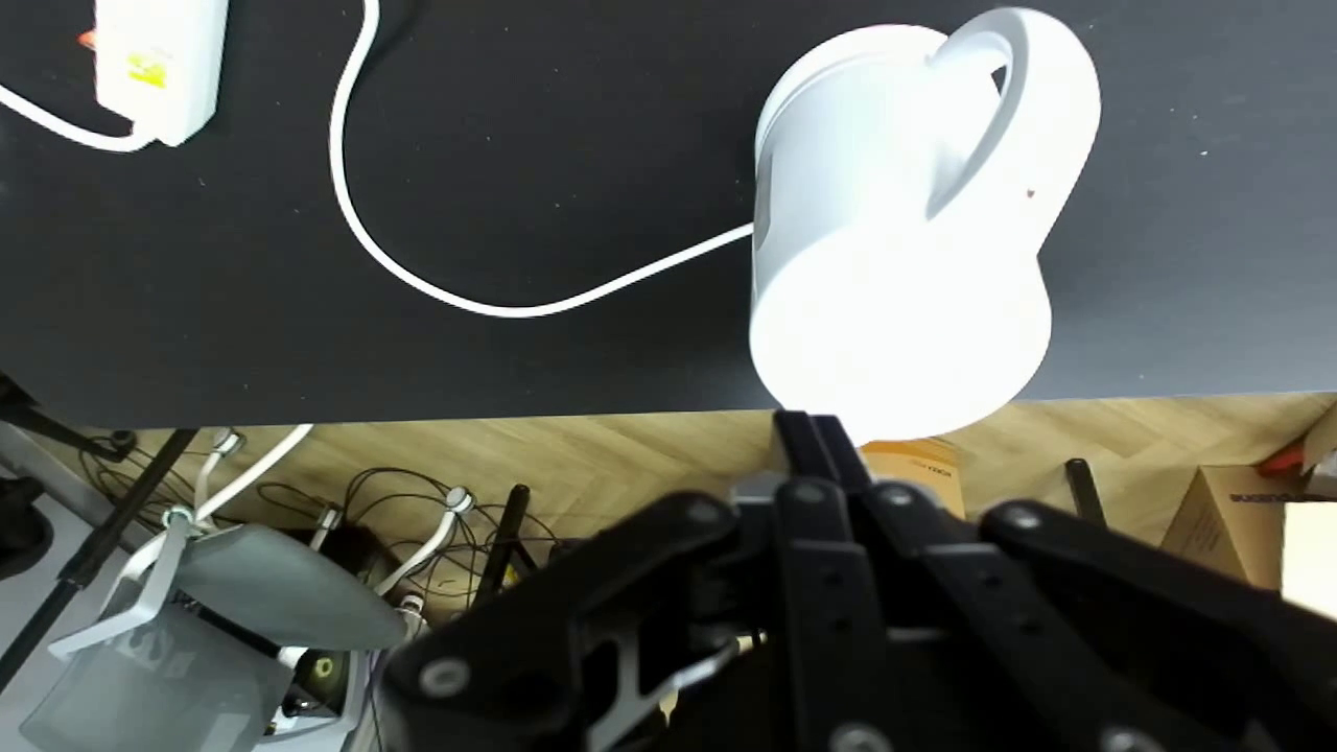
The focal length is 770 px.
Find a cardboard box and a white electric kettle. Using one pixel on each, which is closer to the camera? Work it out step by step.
Cardboard box: at (1222, 522), depth ~ 163.6 cm
White electric kettle: at (904, 245), depth ~ 29.1 cm
Compare the depths: 29.1 < 163.6
Answer: white electric kettle
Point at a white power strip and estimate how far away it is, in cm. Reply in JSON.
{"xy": [162, 67], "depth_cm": 44.1}
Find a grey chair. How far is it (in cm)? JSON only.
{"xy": [210, 649], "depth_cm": 197.2}
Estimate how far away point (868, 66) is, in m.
0.384
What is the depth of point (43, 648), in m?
2.194
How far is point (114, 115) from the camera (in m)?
0.508
